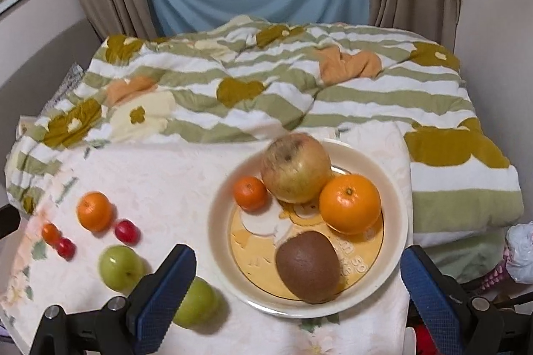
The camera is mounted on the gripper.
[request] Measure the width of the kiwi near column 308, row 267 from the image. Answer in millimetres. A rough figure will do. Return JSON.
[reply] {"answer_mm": 49}
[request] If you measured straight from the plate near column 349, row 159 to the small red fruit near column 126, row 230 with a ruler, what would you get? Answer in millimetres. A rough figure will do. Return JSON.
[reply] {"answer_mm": 282}
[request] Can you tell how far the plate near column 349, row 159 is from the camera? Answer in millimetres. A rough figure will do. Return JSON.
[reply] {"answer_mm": 293}
